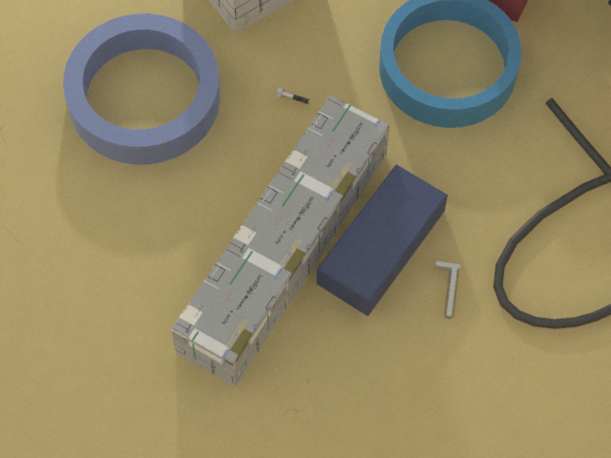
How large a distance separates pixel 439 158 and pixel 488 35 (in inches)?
3.99

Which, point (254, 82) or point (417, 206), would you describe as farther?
point (254, 82)

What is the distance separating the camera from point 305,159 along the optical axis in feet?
3.31

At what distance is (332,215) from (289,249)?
0.04m

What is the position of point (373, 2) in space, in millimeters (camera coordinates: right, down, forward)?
(47, -155, 1108)

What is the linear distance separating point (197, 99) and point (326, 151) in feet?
0.32

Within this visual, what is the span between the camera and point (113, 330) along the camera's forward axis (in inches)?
39.38

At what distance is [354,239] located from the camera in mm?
1001

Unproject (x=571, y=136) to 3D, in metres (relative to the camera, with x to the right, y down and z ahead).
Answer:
(0.174, -0.060, 1.062)

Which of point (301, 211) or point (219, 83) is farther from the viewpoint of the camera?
point (219, 83)

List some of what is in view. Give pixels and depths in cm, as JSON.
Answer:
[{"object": "hex key", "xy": [451, 285], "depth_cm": 100.9}]

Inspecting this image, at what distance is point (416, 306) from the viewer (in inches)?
39.70

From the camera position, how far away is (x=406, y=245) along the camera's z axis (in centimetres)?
100.0

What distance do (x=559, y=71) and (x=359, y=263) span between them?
208 millimetres

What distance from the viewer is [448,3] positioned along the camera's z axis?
42.66 inches

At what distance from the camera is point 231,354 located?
95.0cm

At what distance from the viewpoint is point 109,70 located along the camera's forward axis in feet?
3.55

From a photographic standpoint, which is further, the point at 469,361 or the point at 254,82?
the point at 254,82
